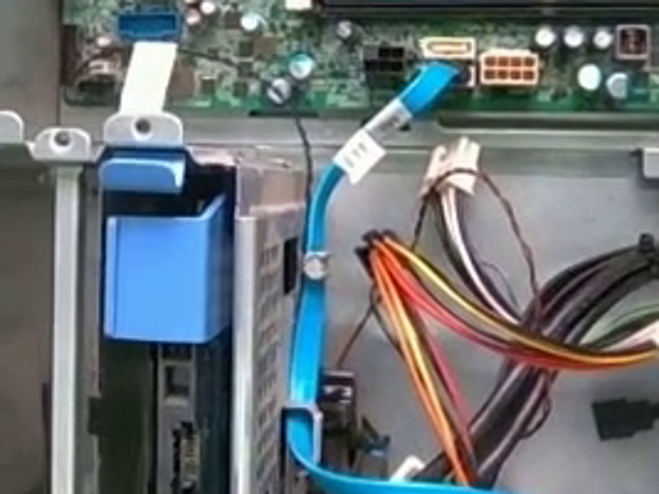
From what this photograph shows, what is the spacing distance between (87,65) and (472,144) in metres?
0.139

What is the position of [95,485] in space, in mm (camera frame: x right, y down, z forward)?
(-51, 52, 214)

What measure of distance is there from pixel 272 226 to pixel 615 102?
0.148 metres

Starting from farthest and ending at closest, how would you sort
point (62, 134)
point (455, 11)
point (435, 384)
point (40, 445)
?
point (40, 445), point (455, 11), point (435, 384), point (62, 134)

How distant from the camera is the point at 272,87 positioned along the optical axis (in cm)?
33.4

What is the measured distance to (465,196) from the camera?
13.00 inches

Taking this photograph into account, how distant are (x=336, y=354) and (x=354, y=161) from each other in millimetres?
90

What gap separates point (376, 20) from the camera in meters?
0.330

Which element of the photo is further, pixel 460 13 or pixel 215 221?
pixel 460 13

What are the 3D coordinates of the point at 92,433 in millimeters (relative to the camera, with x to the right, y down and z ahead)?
(-52, 40, 213)

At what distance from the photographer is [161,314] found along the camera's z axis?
0.204m

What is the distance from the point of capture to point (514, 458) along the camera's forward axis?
353 millimetres

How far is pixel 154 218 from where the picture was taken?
20.3 centimetres

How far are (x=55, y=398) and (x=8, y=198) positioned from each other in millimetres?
126

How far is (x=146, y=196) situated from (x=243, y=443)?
58 mm

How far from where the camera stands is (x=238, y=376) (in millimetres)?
215

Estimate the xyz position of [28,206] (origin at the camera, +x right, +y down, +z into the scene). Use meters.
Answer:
(-0.104, -0.014, 0.334)

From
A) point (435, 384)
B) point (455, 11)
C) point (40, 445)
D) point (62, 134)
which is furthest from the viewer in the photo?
point (40, 445)

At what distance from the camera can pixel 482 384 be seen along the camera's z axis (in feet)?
1.144

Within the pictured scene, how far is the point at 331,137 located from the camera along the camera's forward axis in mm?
342

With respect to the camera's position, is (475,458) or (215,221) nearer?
(215,221)

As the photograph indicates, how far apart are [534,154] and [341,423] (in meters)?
0.112
